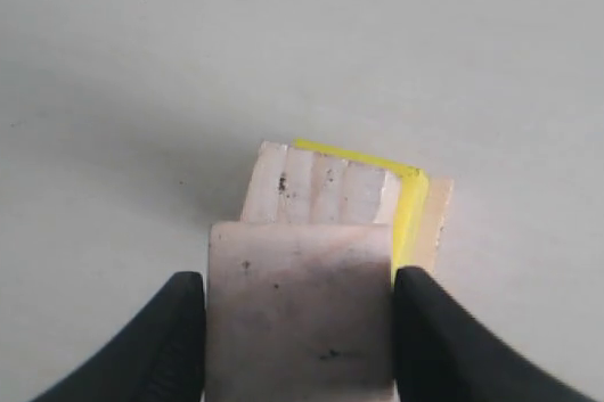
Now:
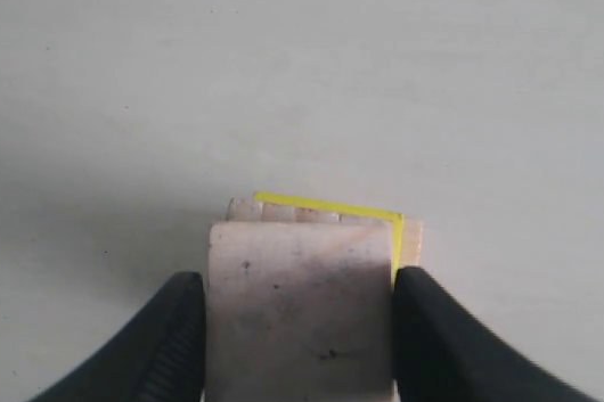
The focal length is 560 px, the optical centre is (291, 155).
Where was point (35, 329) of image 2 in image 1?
[121, 243]
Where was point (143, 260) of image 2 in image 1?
[211, 194]
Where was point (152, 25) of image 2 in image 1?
out of view
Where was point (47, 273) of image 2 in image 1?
[132, 197]
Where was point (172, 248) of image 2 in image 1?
[237, 186]
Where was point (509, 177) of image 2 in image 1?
[560, 148]
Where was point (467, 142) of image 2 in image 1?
[522, 112]
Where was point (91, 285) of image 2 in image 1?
[167, 211]
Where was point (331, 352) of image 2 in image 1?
moved
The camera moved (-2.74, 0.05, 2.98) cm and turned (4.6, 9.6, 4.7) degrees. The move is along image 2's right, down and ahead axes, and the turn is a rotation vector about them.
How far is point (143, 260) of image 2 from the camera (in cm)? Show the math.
In image 1: (211, 194)
Lens distortion: small
Without the rotation = (211, 194) rotated by (-4.6, -9.6, -4.7) degrees = (116, 253)
Disparity in x = 116 - 143 = -27 px
Pixels from centre = 116 - 291 = -175 px
Depth = (focal length * move right - pixels from centre * move ahead) / disparity = (560 * (-2.74) - (-175) * 2.98) / (-27) = (-1534.4 - (-521.5)) / (-27) = -1012.9 / (-27) = 37.5 cm
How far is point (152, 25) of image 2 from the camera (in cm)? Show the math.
In image 1: out of view, so can't triangulate
Estimated depth ~ 40.7 cm
